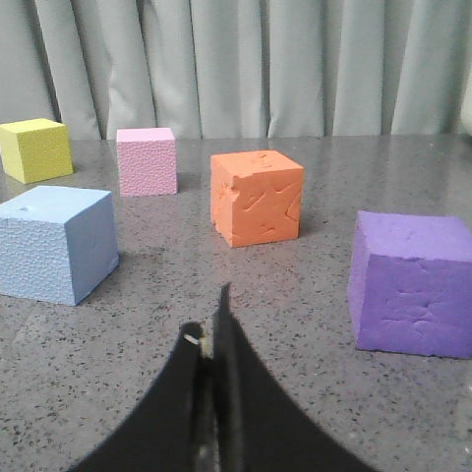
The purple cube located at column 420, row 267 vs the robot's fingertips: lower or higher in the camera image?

Higher.

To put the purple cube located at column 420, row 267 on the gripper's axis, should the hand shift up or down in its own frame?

Down.

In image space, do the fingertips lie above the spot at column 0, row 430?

Yes.

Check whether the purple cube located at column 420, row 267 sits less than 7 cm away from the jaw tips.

No.

